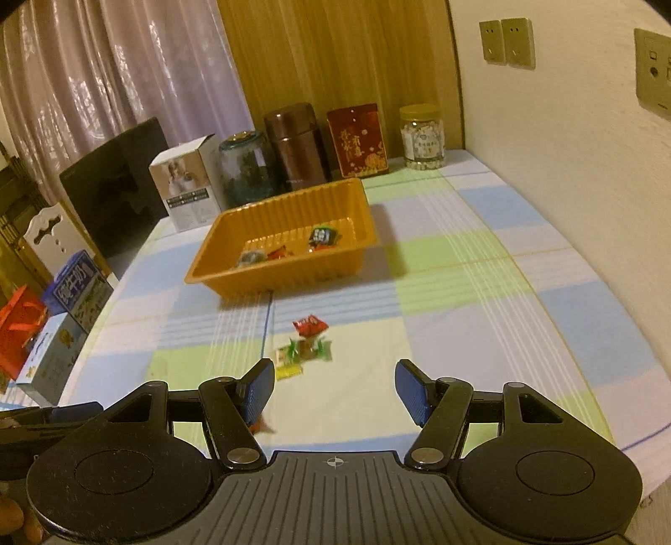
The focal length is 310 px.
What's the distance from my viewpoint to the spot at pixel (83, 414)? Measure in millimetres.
About 176 mm.
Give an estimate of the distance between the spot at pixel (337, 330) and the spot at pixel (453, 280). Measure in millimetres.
About 163 mm.
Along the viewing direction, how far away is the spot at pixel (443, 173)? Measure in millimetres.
About 616 mm.
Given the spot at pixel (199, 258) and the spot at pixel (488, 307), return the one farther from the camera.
The spot at pixel (199, 258).
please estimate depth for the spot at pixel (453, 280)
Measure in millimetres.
About 385 mm.
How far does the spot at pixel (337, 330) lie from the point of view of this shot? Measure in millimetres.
About 369 mm.
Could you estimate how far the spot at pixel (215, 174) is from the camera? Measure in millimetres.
About 623 mm.
